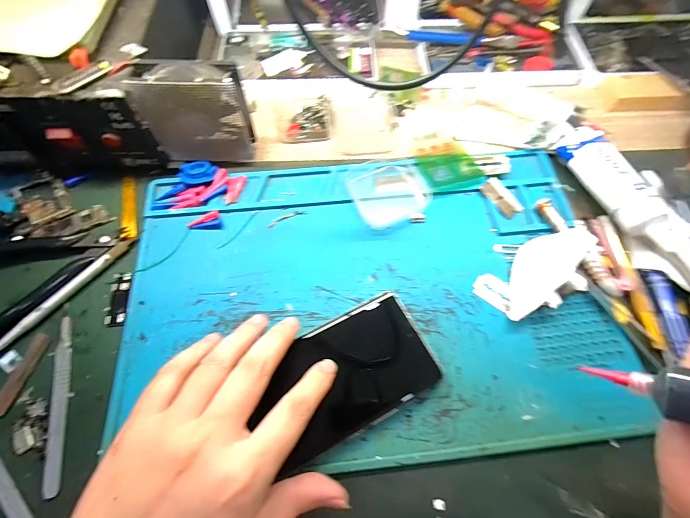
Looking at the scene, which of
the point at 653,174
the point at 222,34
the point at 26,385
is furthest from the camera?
the point at 222,34

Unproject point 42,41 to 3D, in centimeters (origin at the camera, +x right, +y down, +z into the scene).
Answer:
(-20.2, -14.5, 21.9)

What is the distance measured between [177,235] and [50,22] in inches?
6.70

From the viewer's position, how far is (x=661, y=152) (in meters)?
0.334

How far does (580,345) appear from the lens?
0.813 ft

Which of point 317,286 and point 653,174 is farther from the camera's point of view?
point 653,174

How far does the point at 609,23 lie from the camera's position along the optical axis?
40.5 cm

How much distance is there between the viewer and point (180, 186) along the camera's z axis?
0.301 meters

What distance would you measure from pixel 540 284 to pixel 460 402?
4.32 inches

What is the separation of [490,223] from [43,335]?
36.9 centimetres

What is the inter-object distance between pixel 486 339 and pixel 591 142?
21.1 cm

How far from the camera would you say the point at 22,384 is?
0.235m

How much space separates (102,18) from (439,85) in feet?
1.024

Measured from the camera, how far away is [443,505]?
207 mm

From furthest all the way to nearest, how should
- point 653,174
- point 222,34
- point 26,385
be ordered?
point 222,34 > point 653,174 > point 26,385

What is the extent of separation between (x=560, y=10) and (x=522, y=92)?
141 mm

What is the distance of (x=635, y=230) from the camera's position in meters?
0.258

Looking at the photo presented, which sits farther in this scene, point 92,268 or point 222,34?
point 222,34

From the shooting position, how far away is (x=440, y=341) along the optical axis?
0.816 feet

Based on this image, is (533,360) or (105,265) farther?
(105,265)

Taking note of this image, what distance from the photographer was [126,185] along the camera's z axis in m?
0.304

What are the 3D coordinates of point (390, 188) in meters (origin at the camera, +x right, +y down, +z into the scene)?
(0.042, -0.065, 0.303)

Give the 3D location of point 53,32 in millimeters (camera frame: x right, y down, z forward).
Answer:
(-202, -157, 228)
